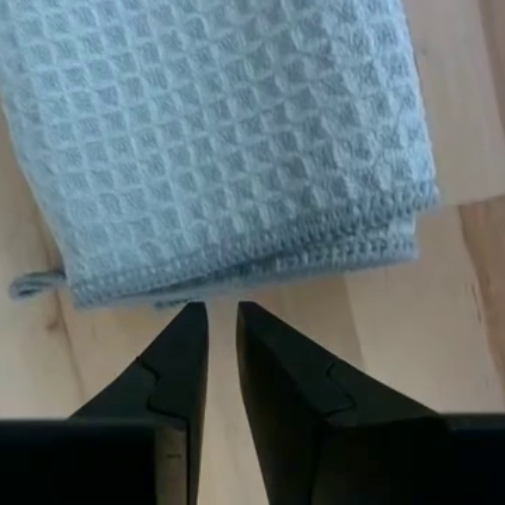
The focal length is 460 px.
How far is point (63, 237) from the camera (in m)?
0.110
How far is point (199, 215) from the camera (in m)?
0.105
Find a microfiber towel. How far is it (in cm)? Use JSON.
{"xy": [218, 117], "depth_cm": 10.5}
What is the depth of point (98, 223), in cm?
10.8
